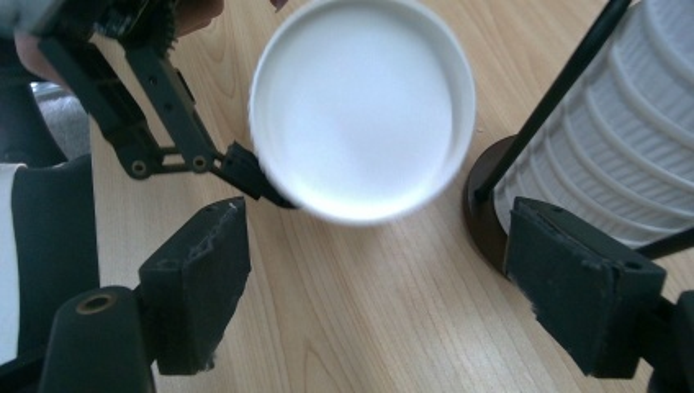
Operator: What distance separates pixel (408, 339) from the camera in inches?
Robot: 7.4
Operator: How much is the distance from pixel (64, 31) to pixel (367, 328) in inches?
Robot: 7.0
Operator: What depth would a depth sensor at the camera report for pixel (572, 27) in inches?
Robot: 11.7
